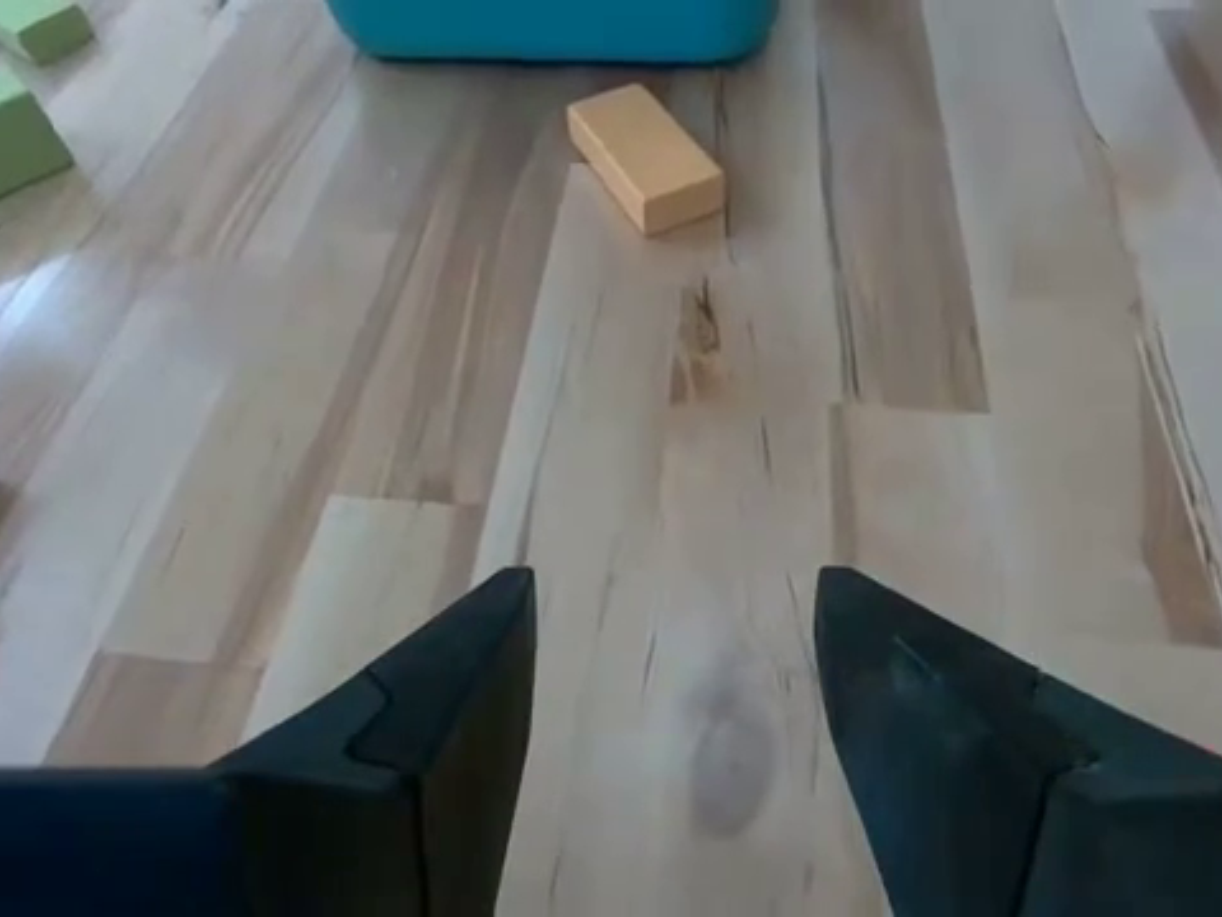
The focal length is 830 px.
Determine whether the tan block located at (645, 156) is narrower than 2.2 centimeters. no
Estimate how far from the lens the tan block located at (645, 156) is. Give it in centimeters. 27.3
